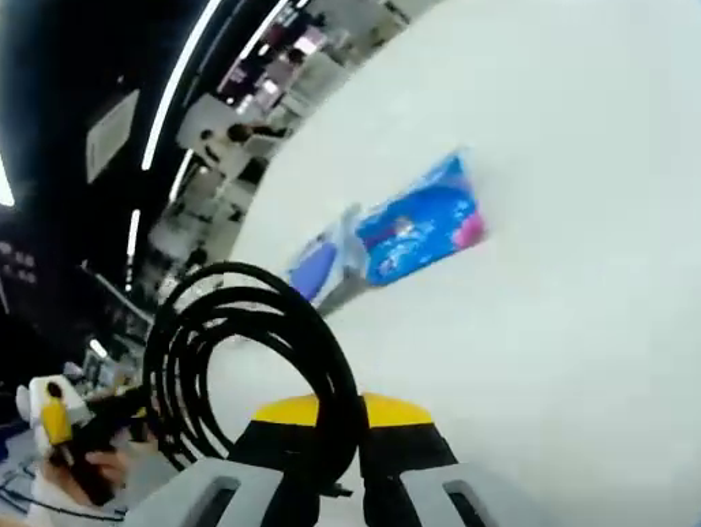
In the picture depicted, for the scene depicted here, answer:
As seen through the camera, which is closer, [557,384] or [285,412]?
[285,412]

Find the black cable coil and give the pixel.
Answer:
(243, 359)

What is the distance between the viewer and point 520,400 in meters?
0.132

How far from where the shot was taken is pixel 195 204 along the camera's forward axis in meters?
4.473

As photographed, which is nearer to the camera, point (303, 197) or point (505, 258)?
point (505, 258)

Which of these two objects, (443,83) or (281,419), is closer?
(281,419)

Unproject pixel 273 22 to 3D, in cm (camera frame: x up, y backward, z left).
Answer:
(267.5, -228.4, 82.0)

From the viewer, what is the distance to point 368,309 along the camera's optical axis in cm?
27.4

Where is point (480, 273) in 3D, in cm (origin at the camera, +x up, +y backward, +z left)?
(-0.8, -19.6, -9.5)

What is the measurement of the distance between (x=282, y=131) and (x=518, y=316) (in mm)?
3080

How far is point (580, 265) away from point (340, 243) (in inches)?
10.13

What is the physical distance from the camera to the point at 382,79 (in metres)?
0.583

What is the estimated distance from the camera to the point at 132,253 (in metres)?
4.253

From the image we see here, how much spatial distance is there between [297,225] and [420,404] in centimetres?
41.6

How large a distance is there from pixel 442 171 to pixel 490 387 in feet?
0.582

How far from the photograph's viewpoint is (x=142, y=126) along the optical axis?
3.164m

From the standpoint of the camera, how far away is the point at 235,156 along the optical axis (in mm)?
3015

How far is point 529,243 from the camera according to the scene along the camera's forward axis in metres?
0.172
